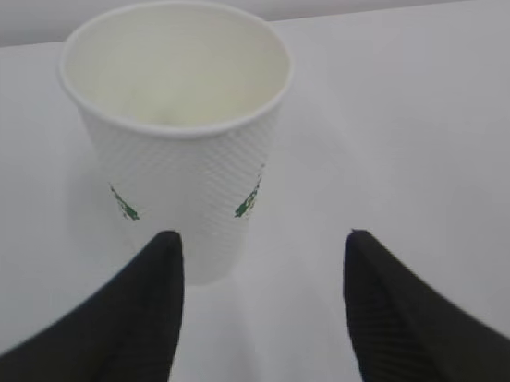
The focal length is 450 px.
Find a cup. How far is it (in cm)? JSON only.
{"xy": [176, 133], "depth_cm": 13.5}
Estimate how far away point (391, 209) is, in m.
0.271
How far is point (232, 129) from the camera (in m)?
0.140
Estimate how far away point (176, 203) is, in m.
0.167
